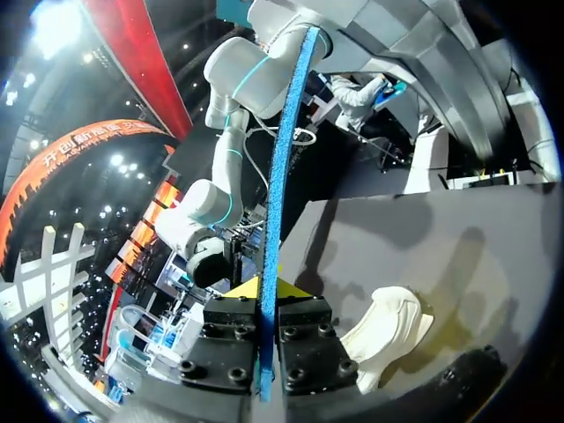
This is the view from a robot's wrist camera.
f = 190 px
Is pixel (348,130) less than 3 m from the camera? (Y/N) Y
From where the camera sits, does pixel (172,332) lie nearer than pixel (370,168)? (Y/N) N
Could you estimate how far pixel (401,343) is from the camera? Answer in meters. 0.16
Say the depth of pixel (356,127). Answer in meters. 1.48
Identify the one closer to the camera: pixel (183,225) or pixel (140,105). pixel (183,225)
